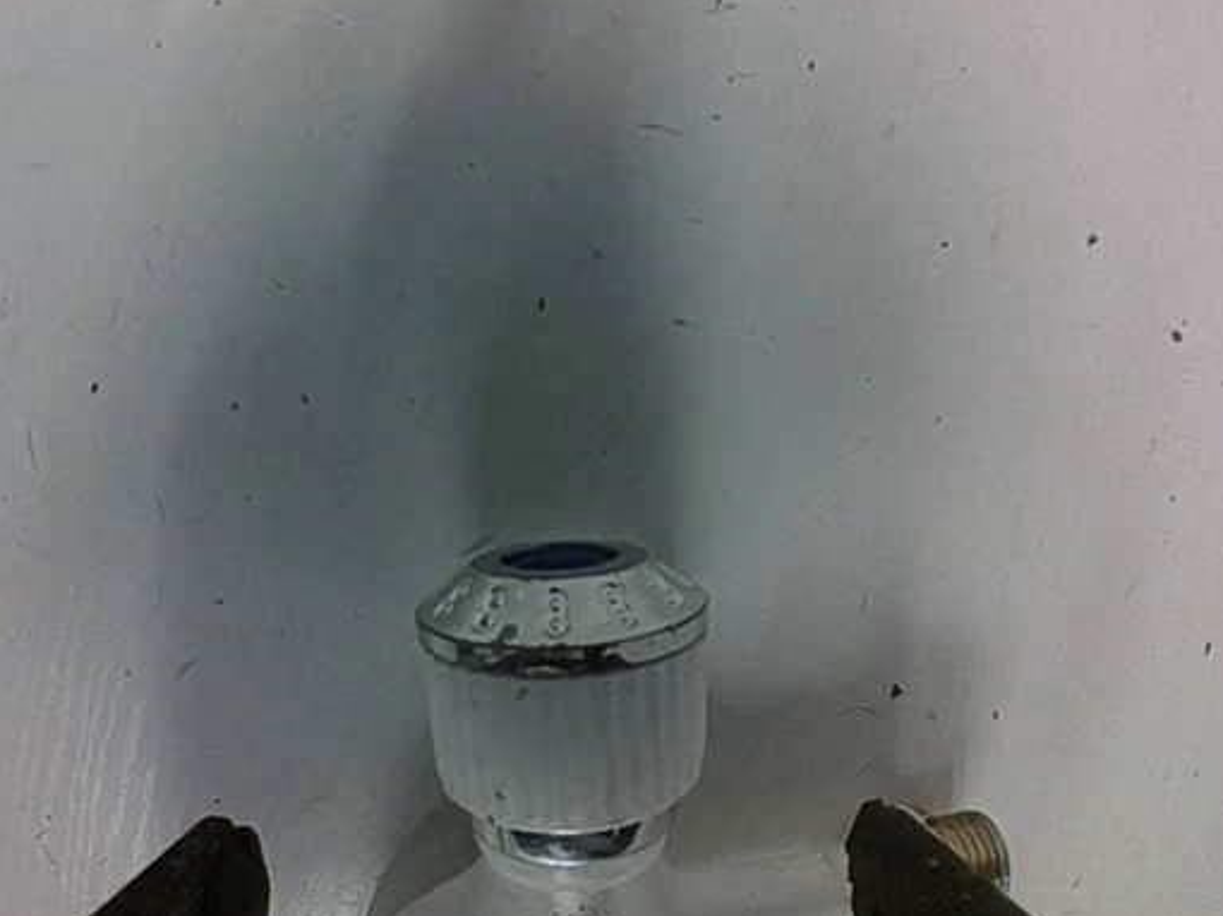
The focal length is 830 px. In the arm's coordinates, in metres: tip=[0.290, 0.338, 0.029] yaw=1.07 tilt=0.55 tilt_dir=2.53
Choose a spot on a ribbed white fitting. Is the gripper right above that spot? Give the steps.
Ribbed white fitting: at (564, 679)
Going straight down, the gripper lands at: (567, 856)
Gap right in the image ≈ -0.001 m
Gap up in the image ≈ 0.025 m
Image right, in the arm's axes = (cos(yaw), sin(yaw)) = (cos(1.07), sin(1.07)) = (0.480, 0.877)
Image up, in the arm's axes = (-sin(yaw), cos(yaw)) = (-0.877, 0.480)
Move = gap right × image right + gap up × image up = -0.001 × (0.480, 0.877) + 0.025 × (-0.877, 0.480) = (-0.022, 0.011) m
Goal = tip + move = (0.290, 0.338) + (-0.022, 0.011) = (0.268, 0.349) m
Length of the move = √((-0.022)² + 0.011²) = 0.025 m
Lined up (within 0.02 m)? 0.025 ≥ 0.02, so no
